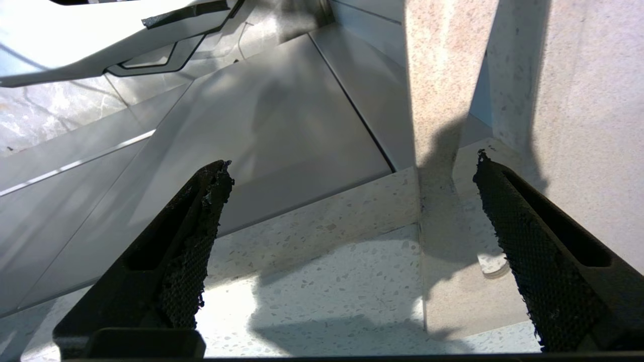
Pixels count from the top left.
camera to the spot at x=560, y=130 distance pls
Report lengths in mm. around 122 mm
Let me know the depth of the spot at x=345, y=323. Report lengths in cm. around 18.2 cm
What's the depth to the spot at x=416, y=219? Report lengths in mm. around 147 mm
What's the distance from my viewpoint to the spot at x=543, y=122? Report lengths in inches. around 4.7 in
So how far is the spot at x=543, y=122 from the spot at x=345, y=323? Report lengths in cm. around 13.8 cm
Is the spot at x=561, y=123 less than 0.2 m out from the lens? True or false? true
